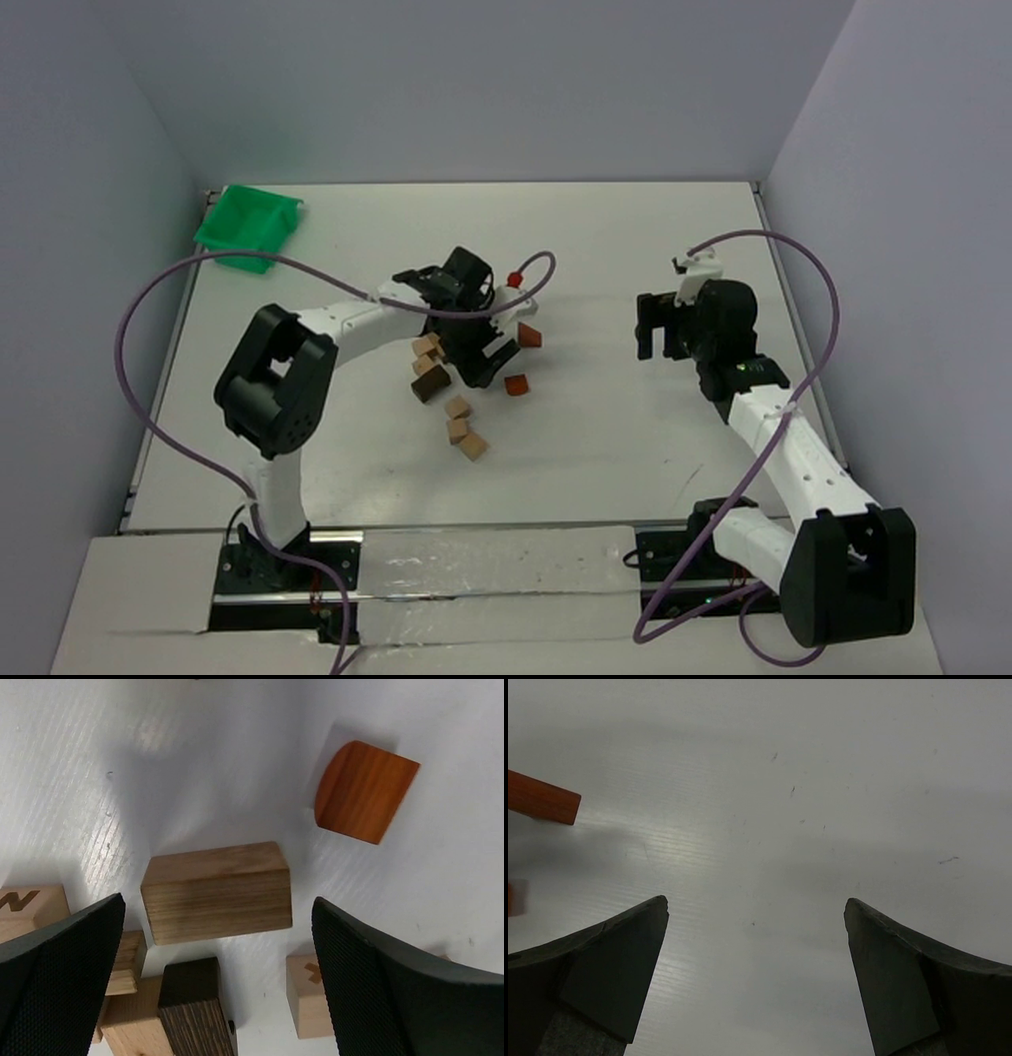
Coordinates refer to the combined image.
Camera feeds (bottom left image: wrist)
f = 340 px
Which is farther from the spot the photo was taken from, the dark brown cuboid seen at (196, 1010) or the tan cuboid seen at (216, 891)? Tell me briefly.

Looks like the dark brown cuboid.

Does the tan cuboid seen at (216, 891) have a width larger than 7 cm? Return a boolean.

False

Along whichever side is longest, how long is the tan cuboid seen at (216, 891)? Tell me briefly.

Probably 5.9 cm.

